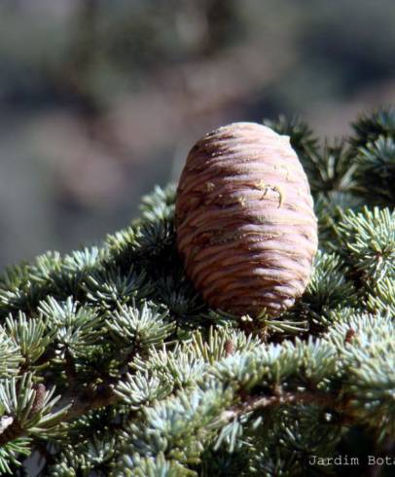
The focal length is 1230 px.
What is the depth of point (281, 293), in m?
0.452
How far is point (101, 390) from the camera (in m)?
0.437
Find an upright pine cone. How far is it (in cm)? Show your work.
Pixel: (246, 220)
Edges: (236, 123), (256, 313)
Size in pixels = sqrt((256 - 236)^2 + (313 - 123)^2) = 191 px
Real size ≈ 7.2 cm
Distance from the camera = focal length * real size / size in pixels = 1230 * 7.2 / 191 = 46.4 cm
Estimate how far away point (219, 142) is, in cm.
47.4
